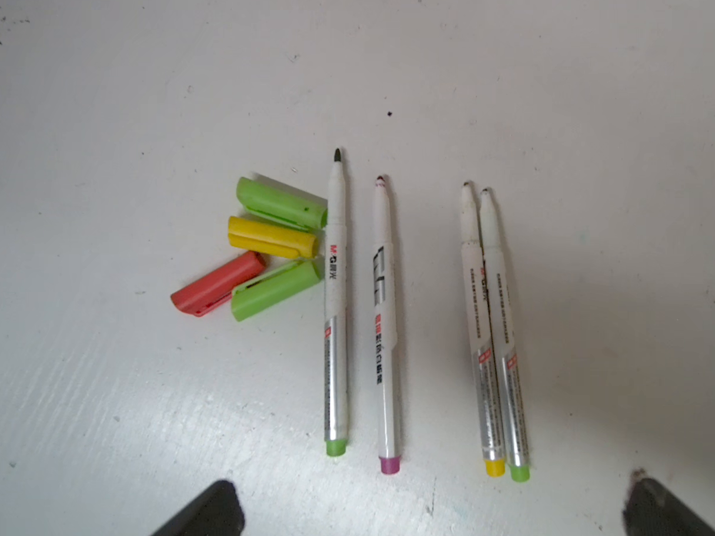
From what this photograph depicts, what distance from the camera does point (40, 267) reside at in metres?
0.222

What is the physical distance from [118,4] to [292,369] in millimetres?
194

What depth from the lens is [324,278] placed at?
201mm

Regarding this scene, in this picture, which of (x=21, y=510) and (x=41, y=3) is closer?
(x=21, y=510)

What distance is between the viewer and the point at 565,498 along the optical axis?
6.79 inches

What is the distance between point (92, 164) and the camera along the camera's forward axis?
224mm

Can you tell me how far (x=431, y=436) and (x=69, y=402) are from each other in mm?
171

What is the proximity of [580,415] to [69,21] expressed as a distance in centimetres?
31.4

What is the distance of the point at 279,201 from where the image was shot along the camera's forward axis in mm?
197

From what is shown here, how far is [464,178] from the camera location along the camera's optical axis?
194mm

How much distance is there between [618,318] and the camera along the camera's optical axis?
6.90 inches

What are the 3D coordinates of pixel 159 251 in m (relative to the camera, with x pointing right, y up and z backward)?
(-0.093, 0.007, -0.214)

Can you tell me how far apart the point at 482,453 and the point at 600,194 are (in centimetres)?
13.3

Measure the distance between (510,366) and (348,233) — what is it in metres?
0.099

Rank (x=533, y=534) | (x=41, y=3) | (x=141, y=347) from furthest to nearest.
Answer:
(x=41, y=3) → (x=141, y=347) → (x=533, y=534)

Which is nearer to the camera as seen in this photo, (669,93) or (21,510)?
(669,93)

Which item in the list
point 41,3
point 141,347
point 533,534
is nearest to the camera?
point 533,534

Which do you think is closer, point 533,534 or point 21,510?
point 533,534

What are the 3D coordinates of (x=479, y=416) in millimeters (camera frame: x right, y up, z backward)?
(58, -65, -177)

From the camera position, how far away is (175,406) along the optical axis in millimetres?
206

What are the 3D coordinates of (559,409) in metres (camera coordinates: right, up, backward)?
(0.098, -0.065, -0.176)

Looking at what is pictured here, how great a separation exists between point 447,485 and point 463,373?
0.165 ft

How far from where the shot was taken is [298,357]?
0.653 ft
